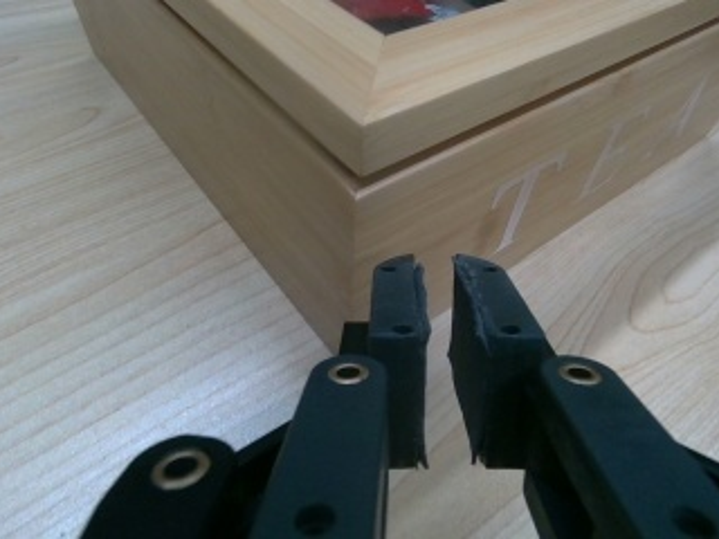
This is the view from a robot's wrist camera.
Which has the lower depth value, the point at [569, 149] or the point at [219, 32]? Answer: The point at [219, 32]
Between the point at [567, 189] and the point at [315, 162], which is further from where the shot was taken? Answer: The point at [567, 189]
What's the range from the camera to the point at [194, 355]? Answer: Around 15.4 cm
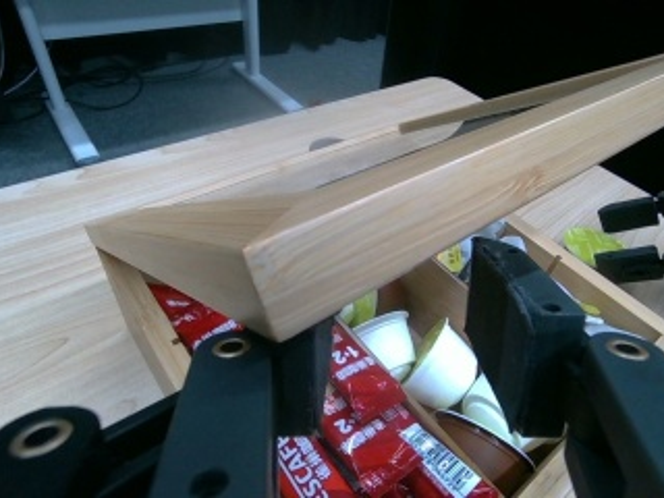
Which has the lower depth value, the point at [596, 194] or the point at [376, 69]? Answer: The point at [596, 194]
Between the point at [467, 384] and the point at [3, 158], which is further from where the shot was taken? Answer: The point at [3, 158]
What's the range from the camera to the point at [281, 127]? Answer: Around 47.9 cm
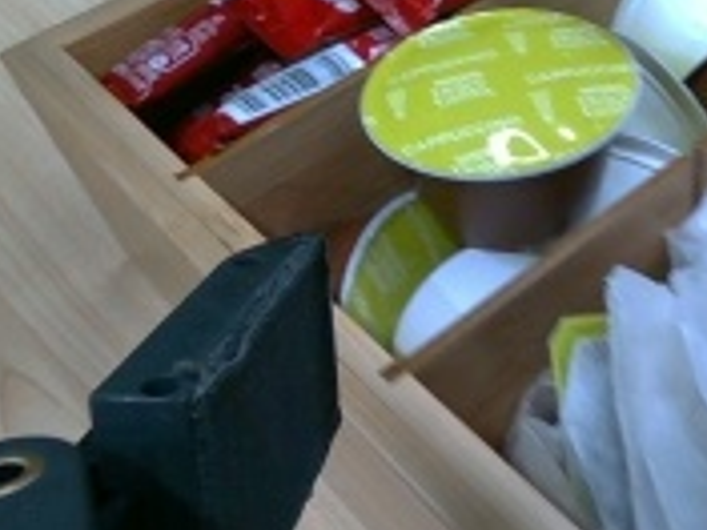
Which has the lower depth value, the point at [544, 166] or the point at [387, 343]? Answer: The point at [544, 166]
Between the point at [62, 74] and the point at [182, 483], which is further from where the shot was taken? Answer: The point at [62, 74]
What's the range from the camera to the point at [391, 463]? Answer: Around 13.3 cm
